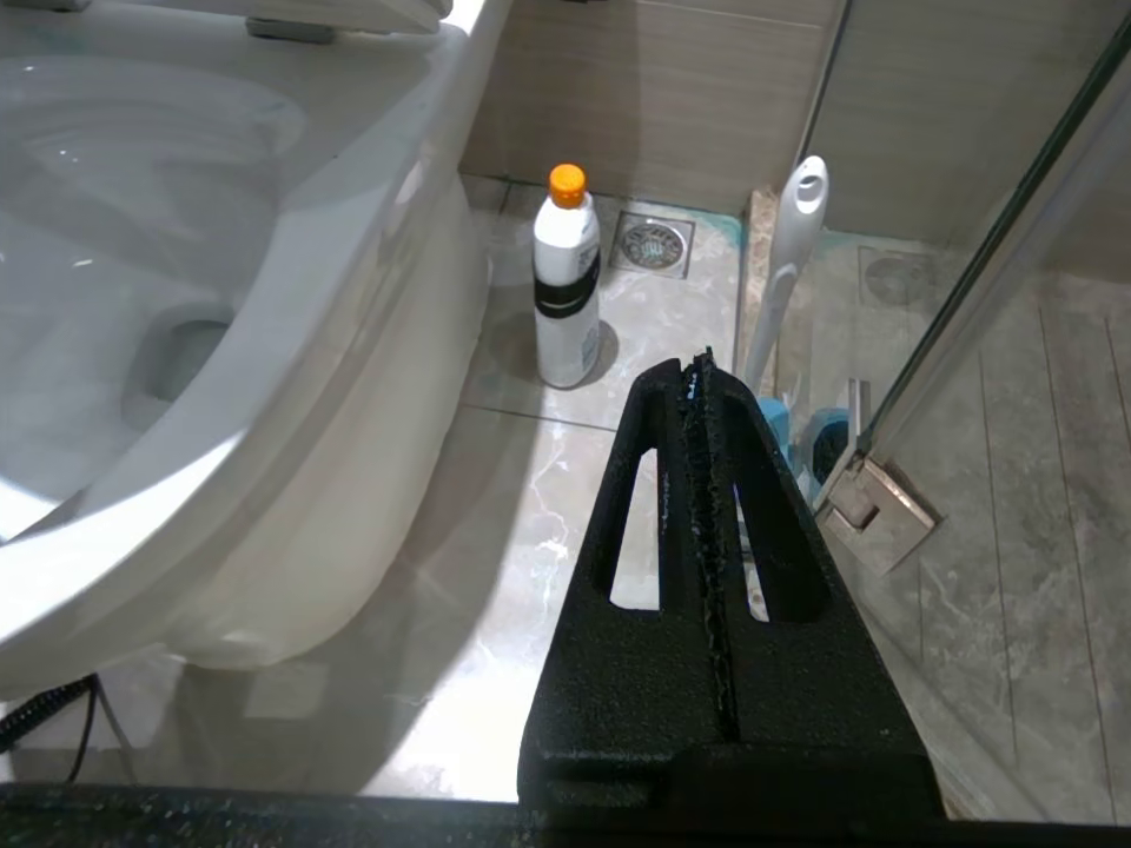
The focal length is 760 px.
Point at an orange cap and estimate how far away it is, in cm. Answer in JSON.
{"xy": [566, 180], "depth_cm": 64.2}
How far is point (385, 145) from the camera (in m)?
0.461
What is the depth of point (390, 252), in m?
0.460
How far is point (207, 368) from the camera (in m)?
0.374
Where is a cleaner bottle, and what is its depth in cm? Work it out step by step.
Pixel: (566, 231)
Endpoints: (535, 275), (599, 275)
Apparent size = 599 - 535 = 64 px
True size ≈ 6.1 cm
Distance = focal length * true size / apparent size = 760 * 6.1 / 64 = 72.4 cm
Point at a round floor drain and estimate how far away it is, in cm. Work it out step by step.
Pixel: (649, 243)
Endpoints: (623, 241), (683, 251)
Apparent size = sqrt((683 - 623)^2 + (251 - 241)^2) = 61 px
True size ≈ 7.7 cm
Distance = focal length * true size / apparent size = 760 * 7.7 / 61 = 95.9 cm
